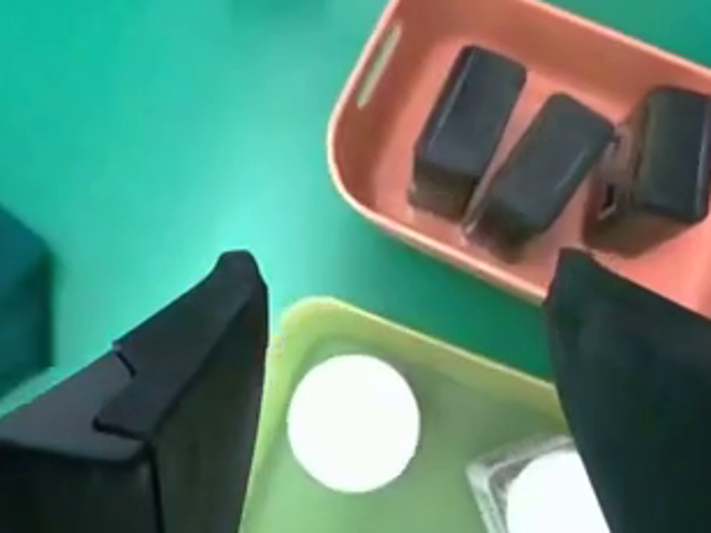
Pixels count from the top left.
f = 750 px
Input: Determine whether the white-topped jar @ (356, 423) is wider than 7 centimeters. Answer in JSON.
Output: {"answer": false}
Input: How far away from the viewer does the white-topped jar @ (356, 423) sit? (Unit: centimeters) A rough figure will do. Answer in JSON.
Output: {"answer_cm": 26}
